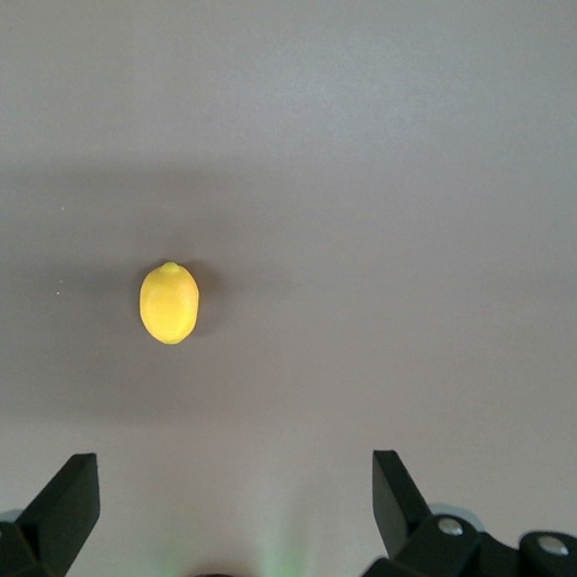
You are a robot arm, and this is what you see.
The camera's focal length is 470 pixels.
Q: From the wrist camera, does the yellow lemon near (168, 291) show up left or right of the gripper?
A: Left
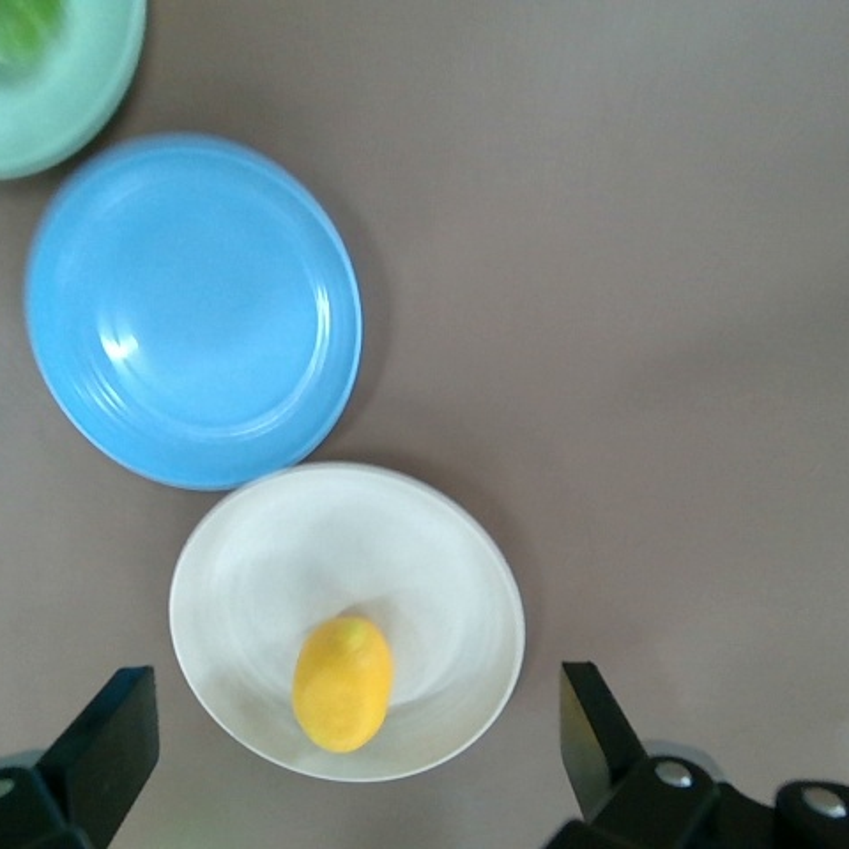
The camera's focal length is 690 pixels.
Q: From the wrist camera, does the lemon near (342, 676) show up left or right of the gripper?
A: Left
